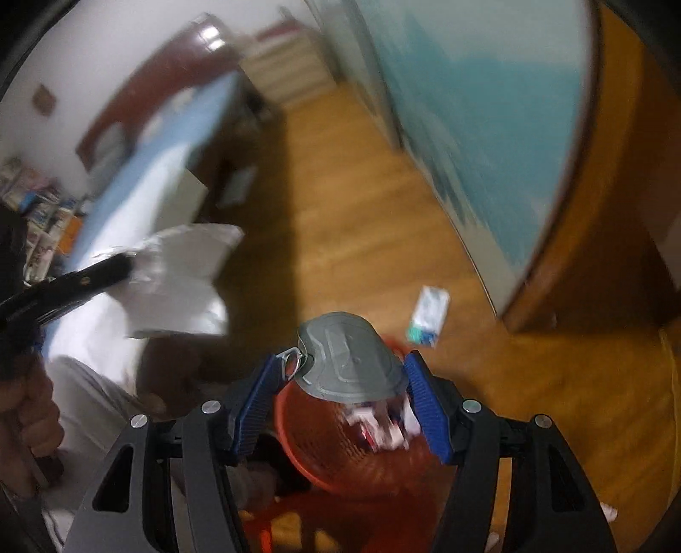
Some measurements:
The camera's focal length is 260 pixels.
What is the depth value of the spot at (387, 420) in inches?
22.2 inches
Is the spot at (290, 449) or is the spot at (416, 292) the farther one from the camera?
the spot at (416, 292)
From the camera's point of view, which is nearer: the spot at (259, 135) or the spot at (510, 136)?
the spot at (510, 136)
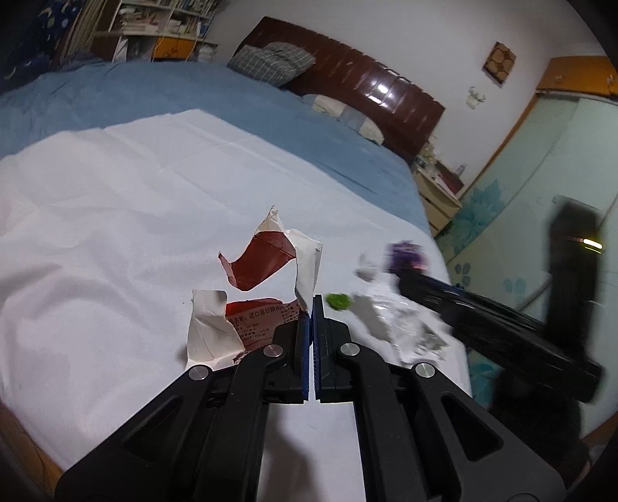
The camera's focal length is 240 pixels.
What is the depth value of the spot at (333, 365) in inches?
3.0 inches
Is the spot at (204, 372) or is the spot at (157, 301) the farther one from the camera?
the spot at (157, 301)
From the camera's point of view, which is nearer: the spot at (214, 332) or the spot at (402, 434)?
the spot at (402, 434)
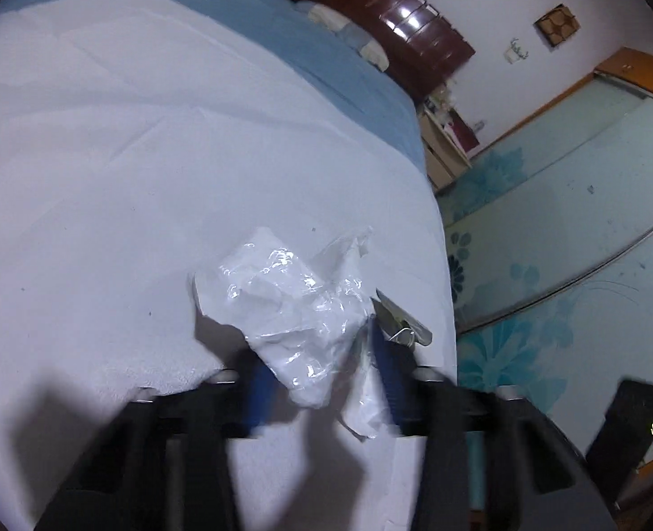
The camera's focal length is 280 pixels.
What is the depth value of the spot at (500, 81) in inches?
55.4 inches
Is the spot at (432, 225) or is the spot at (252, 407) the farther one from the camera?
the spot at (432, 225)
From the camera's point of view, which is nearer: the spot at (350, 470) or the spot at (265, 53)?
the spot at (350, 470)
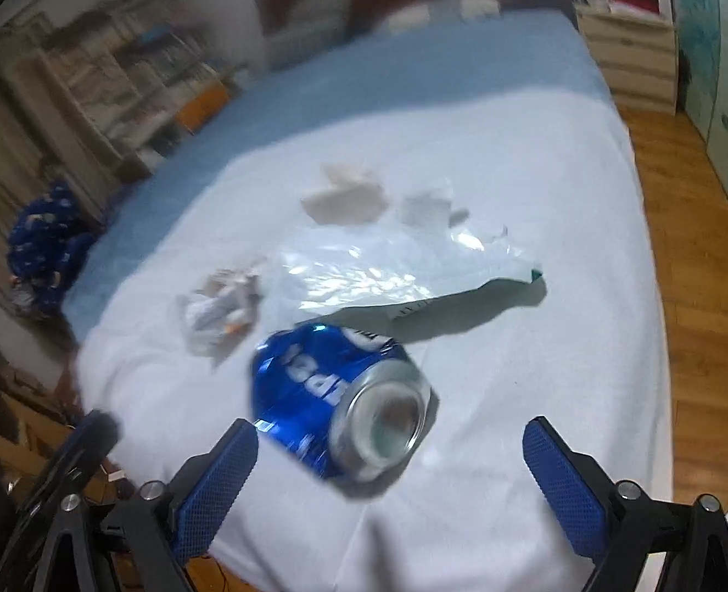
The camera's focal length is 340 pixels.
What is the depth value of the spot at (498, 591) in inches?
4.4 inches
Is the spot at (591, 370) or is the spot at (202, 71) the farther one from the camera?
the spot at (202, 71)
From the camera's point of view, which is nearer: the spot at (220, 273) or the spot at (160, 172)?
the spot at (220, 273)
